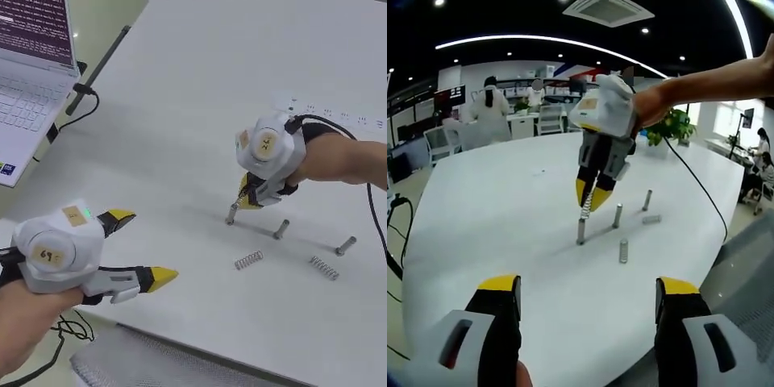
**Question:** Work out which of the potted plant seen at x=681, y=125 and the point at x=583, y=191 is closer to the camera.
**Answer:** point at x=583, y=191

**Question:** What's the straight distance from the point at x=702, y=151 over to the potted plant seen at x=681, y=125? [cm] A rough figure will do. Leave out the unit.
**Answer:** 88

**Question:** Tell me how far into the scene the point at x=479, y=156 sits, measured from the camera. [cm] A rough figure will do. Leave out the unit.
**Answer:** 78

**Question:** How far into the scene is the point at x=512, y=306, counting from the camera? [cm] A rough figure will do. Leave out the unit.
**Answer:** 7

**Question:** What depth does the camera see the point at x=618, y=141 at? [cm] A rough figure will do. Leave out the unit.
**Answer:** 23

